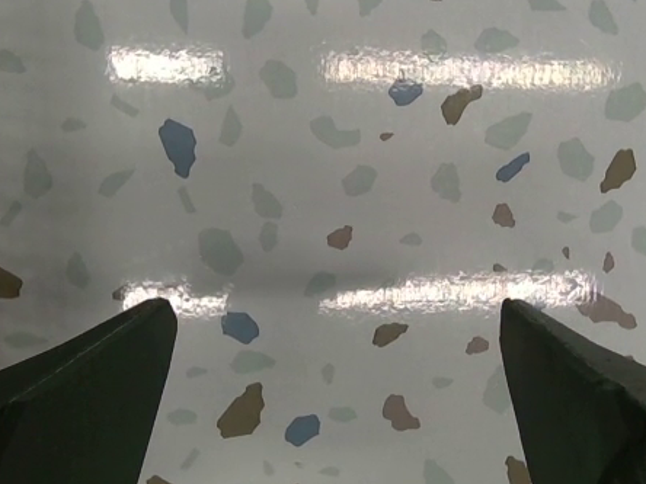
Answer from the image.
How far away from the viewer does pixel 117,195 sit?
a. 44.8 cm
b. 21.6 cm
b
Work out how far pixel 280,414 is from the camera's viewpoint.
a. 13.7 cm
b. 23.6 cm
b
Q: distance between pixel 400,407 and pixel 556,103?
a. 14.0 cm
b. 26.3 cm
a
